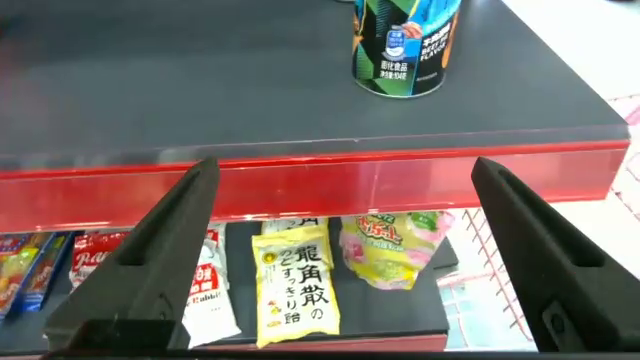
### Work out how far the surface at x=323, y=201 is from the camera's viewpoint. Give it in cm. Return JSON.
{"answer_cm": 21}

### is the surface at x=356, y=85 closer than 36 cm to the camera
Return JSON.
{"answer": true}

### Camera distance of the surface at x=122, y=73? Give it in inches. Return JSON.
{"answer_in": 10}

